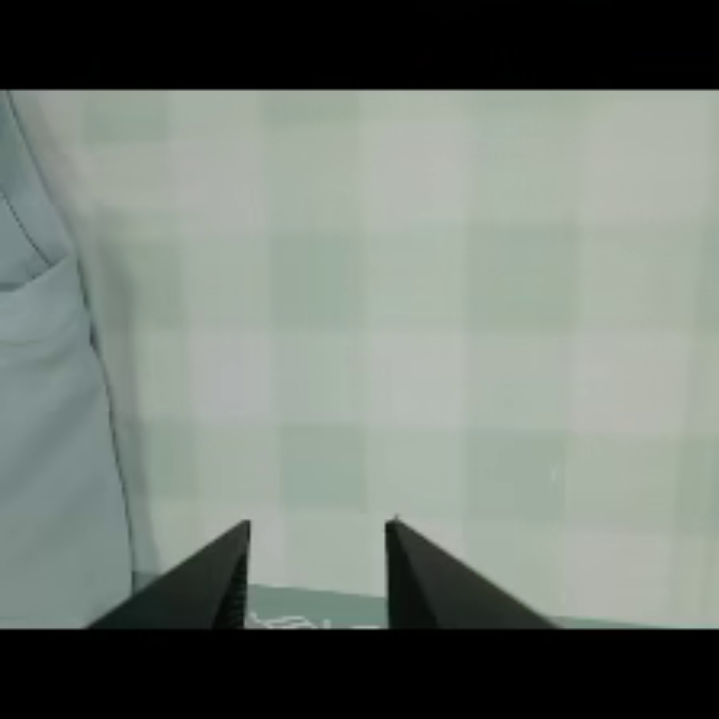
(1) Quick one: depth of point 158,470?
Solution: Its depth is about 348 millimeters.
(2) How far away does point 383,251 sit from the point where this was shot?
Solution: The depth is 294 millimeters.
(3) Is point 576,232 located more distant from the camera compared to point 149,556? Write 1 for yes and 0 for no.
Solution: 0
